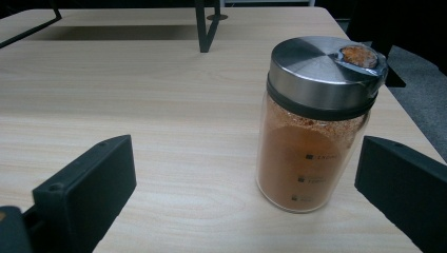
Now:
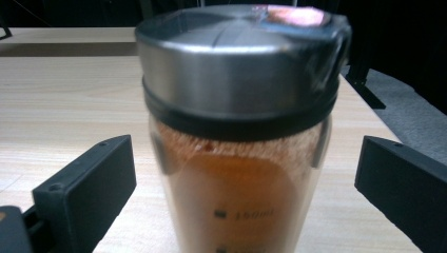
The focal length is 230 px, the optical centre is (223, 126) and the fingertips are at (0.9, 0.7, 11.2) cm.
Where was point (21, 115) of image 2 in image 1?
[107, 95]
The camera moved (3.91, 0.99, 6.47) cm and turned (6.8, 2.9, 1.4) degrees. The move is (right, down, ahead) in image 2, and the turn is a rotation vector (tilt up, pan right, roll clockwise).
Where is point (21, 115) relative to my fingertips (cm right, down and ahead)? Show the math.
Same point in image 1: (107, 95)
Lens distortion: small
Without the rotation = (107, 95) rotated by (-6.8, -2.9, -1.4) degrees = (93, 125)
Shift in x = 93 - 21 = 72 px
Pixels from centre = 93 - 223 = -130 px
Depth = (focal length * move right - pixels from centre * move ahead) / shift = (230 * 3.91 - (-130) * 6.47) / 72 = (899.3 - (-841.1)) / 72 = 1740.4 / 72 = 24.2 cm
Right of the camera ≈ -21.4 cm
Down from the camera ≈ -1.2 cm
From the fingertips = (right, down, depth) - fingertips = (-21.4, -1.2, 24.2) - (0.9, 0.7, 11.2) = (-22.3, -1.9, 13.0) cm
If I closed now, would that point be between the fingertips? no
